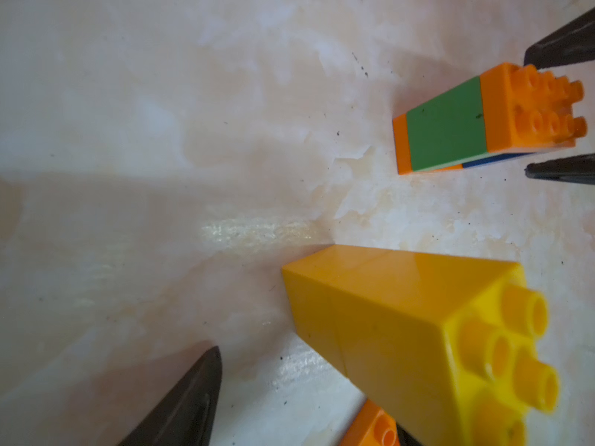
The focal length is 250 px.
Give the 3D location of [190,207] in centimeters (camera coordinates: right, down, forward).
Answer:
(-4.1, -0.6, 9.7)

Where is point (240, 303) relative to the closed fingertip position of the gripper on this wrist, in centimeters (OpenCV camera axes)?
(-2.6, -1.7, 0.9)

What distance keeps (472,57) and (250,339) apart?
23.7cm

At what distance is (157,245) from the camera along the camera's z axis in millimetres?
93

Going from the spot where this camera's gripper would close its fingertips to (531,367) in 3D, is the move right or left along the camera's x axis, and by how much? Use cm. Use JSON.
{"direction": "right", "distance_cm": 4.6}

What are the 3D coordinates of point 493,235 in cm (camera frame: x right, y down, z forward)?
(15.2, 0.9, 18.9)

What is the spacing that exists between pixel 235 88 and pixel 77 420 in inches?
4.84

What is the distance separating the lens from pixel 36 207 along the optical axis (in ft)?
0.259

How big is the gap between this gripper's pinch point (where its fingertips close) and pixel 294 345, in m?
0.020

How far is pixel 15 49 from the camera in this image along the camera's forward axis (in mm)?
77

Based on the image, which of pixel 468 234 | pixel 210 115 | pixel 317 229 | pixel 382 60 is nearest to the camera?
pixel 210 115

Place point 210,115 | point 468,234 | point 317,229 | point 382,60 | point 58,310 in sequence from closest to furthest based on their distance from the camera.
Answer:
point 58,310 < point 210,115 < point 317,229 < point 382,60 < point 468,234

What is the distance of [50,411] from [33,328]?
25mm

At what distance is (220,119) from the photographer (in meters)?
0.103

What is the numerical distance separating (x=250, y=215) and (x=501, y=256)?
20.2cm

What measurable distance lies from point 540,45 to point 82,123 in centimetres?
17.4

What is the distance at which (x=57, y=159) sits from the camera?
3.19 inches

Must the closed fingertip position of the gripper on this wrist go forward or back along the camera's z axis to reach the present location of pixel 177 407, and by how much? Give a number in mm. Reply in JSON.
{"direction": "back", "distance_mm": 28}

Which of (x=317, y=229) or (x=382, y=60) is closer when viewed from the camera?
(x=317, y=229)

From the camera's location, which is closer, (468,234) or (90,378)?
(90,378)

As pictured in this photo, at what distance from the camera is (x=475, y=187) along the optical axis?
181 millimetres

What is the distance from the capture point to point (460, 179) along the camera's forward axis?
17.3 cm

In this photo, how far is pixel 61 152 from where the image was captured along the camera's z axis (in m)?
0.082

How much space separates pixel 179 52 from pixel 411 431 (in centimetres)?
13.7

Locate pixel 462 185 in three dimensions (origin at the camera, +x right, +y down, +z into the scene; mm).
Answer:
(117, -25, 173)

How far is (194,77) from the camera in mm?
99

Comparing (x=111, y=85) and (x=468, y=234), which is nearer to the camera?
(x=111, y=85)
